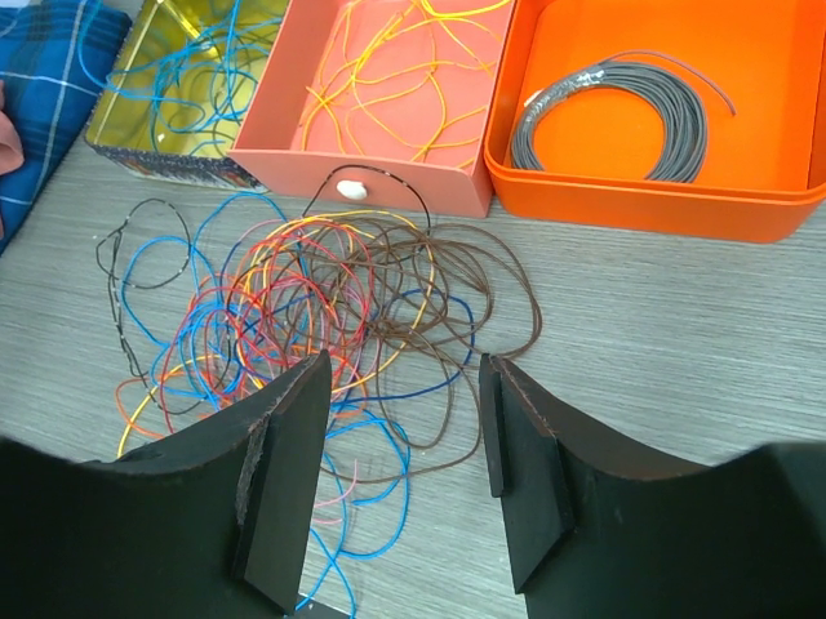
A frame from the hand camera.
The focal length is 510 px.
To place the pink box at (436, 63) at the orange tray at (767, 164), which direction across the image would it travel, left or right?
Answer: Right
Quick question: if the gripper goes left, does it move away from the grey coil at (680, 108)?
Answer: Yes
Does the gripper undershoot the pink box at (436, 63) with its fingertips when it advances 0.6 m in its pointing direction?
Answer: No
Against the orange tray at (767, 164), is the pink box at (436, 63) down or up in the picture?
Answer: Up
